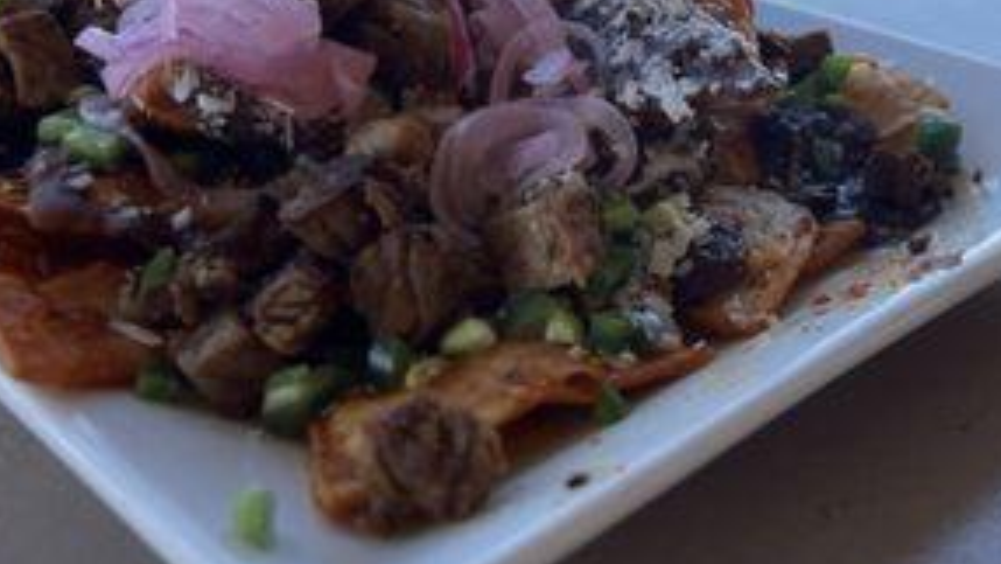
Next, the distance between the tortilla chip located at (481, 397) and the pickled red onion located at (232, 40). Use inches. A rough figure will do.
4 in
Work out how far the tortilla chip located at (481, 397) is from the camera's viewpoint. Use inches. A rough figure will do.
17 in
Tell me the distance from the camera to the pickled red onion located at (232, 40). Use inches. A rough figure will do.
18 in
